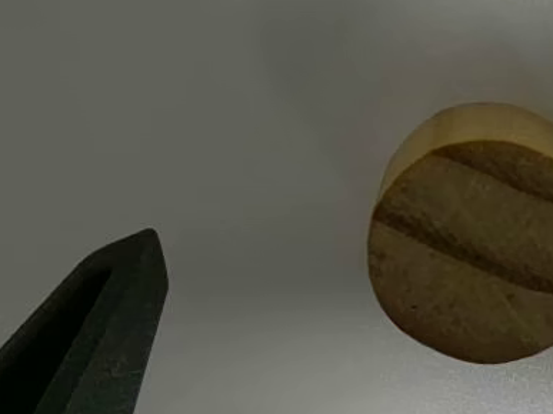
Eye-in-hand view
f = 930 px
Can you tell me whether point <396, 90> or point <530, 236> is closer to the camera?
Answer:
Point <530, 236>
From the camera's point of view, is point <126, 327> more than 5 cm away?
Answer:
Yes
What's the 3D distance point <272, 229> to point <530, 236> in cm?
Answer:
4.6 cm
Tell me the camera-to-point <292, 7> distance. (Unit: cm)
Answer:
13.9 cm
